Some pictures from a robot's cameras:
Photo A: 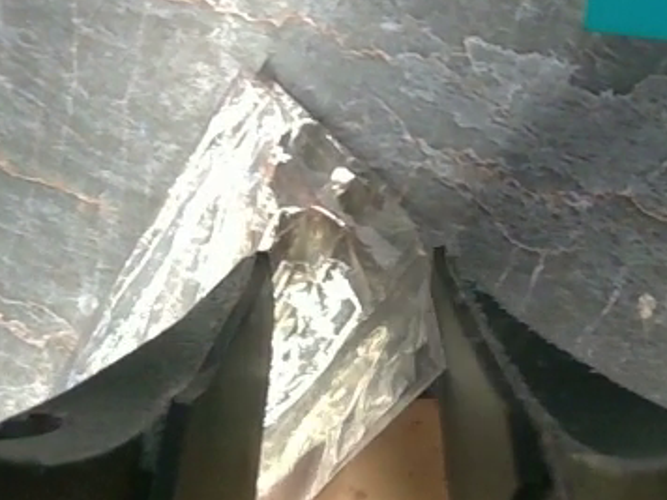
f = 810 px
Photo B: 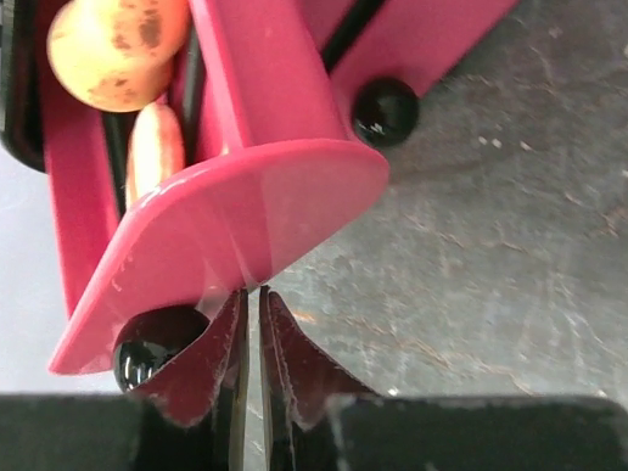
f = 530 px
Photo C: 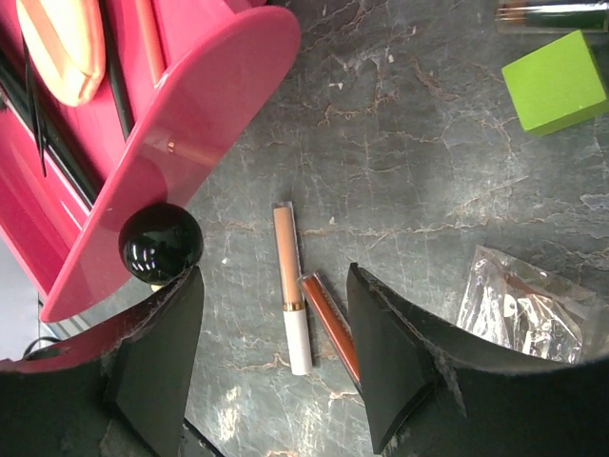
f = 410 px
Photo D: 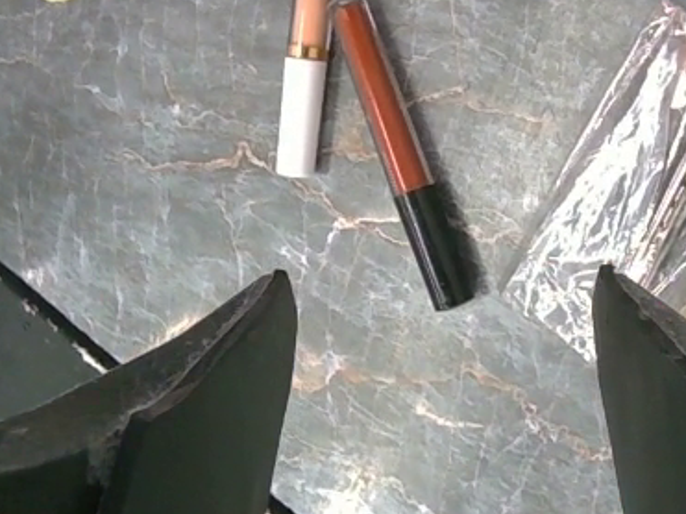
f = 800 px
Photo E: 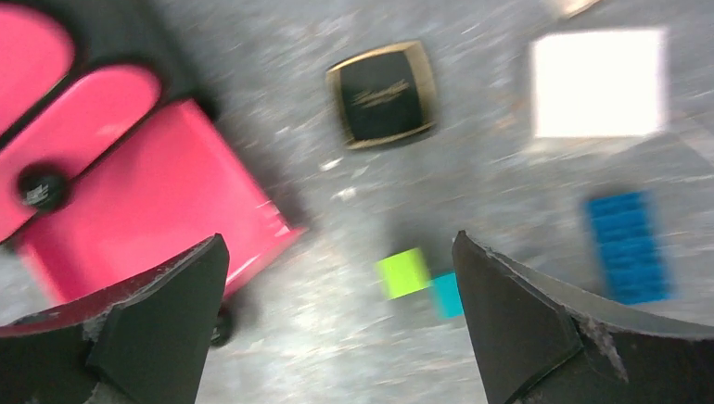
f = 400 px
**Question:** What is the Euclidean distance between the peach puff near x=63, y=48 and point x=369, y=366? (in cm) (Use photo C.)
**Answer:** 15.5

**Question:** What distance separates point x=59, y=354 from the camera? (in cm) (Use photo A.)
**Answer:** 19.4

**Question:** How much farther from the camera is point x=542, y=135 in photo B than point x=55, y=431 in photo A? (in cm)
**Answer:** 13.6

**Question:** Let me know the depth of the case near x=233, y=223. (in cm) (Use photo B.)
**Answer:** 11.4

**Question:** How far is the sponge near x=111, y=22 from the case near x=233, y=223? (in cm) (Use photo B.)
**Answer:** 7.8

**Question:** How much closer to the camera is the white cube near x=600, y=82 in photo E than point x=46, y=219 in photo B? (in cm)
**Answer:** 36.4

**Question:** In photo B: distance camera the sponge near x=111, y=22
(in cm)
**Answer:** 14.6

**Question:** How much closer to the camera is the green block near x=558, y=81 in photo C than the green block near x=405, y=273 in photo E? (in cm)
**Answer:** 10.8

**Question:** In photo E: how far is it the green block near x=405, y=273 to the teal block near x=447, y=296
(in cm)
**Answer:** 2.8

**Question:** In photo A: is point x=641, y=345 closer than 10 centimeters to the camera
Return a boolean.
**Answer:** False

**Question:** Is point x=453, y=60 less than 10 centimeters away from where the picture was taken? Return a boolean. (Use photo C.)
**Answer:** False

